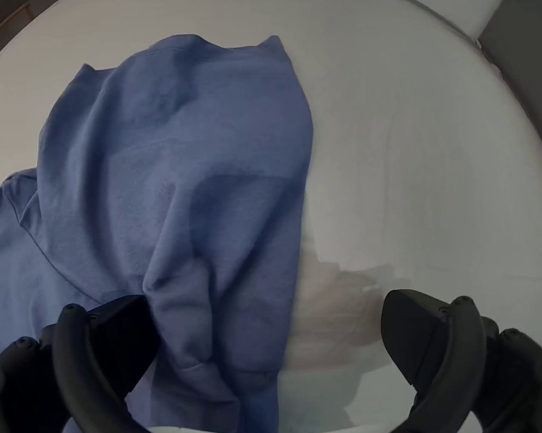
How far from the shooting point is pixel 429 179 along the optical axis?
120mm

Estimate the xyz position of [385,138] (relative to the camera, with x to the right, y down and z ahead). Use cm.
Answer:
(7.6, -5.0, 12.4)

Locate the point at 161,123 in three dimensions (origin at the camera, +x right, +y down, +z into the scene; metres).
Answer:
(-0.065, -0.054, 0.109)

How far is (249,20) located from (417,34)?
12.68 inches

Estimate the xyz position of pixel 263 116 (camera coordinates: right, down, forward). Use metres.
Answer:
(-0.004, -0.055, 0.111)

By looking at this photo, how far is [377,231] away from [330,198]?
0.031m

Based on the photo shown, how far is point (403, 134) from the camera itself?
12.8cm

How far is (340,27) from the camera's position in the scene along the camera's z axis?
17.4cm

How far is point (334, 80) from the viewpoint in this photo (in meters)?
0.135

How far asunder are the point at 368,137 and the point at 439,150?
7.2 centimetres

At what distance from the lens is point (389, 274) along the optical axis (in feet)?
0.323

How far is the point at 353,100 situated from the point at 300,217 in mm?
100

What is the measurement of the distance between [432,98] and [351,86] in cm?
10.8

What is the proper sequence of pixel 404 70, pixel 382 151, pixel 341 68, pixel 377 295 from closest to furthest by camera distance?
1. pixel 377 295
2. pixel 382 151
3. pixel 341 68
4. pixel 404 70

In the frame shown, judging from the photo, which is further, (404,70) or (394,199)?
(404,70)

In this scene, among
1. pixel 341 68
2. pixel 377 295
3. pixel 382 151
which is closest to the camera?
pixel 377 295

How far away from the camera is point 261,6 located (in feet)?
0.557

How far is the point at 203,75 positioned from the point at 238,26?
0.309 ft

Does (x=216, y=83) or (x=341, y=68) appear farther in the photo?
(x=341, y=68)

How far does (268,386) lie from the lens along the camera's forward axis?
72 millimetres

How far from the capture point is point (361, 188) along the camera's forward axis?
0.109 meters

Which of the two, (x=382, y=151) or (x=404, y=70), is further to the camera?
(x=404, y=70)

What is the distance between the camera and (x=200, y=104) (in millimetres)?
113
